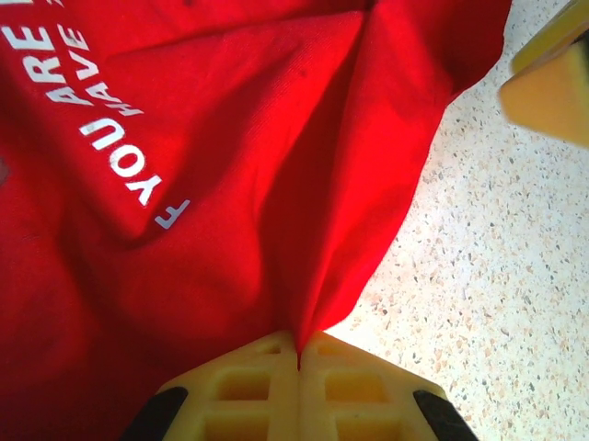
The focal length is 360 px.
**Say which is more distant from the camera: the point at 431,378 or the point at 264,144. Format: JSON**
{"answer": "point at 431,378"}

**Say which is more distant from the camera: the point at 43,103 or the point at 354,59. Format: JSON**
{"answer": "point at 354,59"}

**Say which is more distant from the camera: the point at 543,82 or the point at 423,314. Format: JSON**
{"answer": "point at 423,314"}

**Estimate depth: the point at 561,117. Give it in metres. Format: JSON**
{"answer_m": 0.116}

